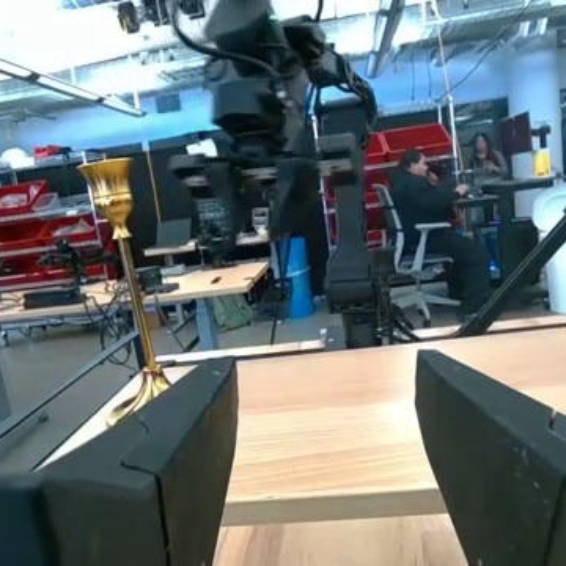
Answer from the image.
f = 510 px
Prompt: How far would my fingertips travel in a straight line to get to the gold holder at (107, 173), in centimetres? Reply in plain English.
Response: Close to 23.1 cm.

